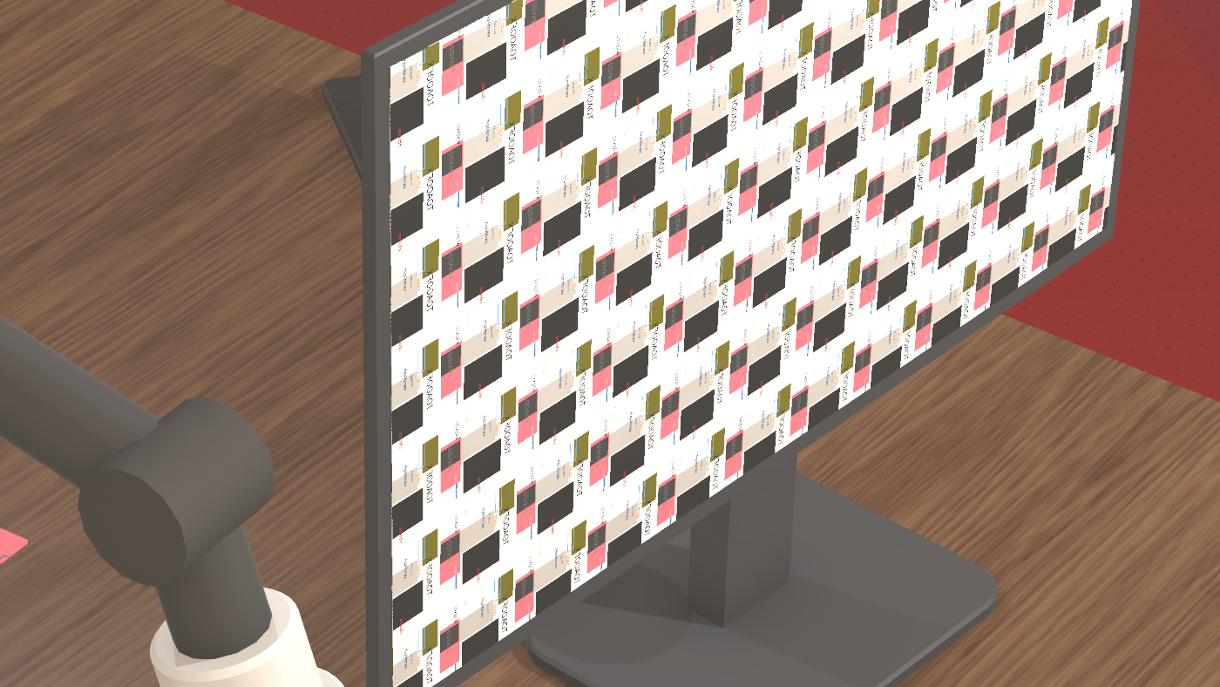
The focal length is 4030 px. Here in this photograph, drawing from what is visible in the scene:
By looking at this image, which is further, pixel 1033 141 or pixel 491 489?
pixel 1033 141

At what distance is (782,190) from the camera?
197.4cm

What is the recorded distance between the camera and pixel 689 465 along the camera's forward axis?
2009mm

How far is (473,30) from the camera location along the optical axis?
5.667 ft

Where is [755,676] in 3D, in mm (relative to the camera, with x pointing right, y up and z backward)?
(76, -172, -2088)

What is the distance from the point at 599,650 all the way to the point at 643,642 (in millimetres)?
24

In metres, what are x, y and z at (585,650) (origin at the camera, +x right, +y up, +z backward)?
(-0.013, -0.160, -2.102)

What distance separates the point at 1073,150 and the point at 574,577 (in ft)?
1.354

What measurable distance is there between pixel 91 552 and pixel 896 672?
0.440 metres

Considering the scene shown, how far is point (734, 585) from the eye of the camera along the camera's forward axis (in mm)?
2111

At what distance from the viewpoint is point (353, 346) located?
92.35 inches

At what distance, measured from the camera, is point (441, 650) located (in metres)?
1.900

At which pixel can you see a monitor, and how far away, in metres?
[694,316], 1.957 metres

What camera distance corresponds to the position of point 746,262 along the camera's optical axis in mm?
1974

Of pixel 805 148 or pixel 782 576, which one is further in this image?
pixel 782 576

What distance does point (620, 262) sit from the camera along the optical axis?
6.193 ft

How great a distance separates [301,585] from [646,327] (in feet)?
1.064

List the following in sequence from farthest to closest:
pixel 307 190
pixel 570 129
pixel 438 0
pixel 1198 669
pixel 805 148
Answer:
pixel 438 0 → pixel 307 190 → pixel 1198 669 → pixel 805 148 → pixel 570 129
